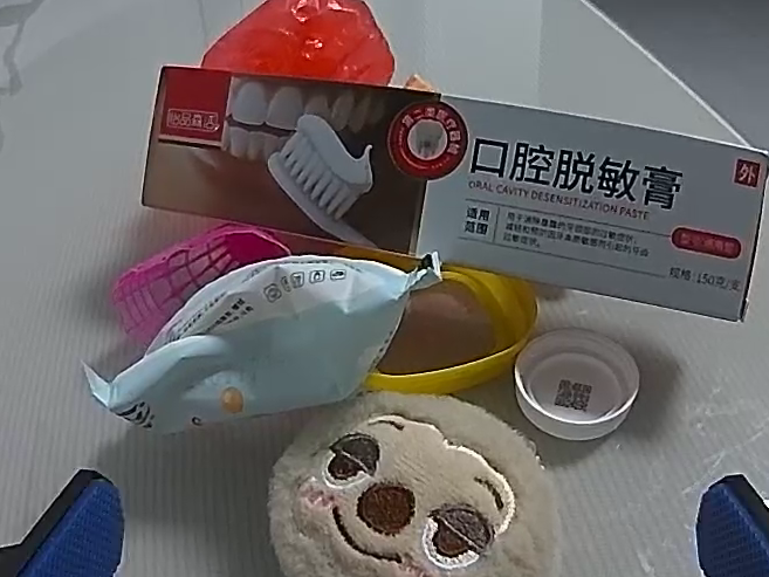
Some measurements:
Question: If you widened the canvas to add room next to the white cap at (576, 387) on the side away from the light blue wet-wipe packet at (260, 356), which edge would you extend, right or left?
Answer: right

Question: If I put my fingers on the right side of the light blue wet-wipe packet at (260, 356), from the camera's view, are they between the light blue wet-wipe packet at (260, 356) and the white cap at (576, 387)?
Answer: yes

